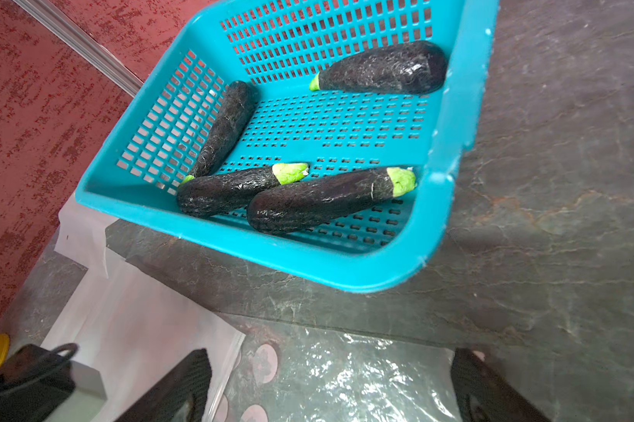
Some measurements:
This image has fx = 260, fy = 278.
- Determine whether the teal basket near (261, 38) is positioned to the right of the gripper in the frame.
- no
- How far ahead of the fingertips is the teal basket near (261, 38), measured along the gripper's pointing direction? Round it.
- 12 inches
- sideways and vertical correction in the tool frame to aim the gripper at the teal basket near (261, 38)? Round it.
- 3 inches to the left, then 5 inches up
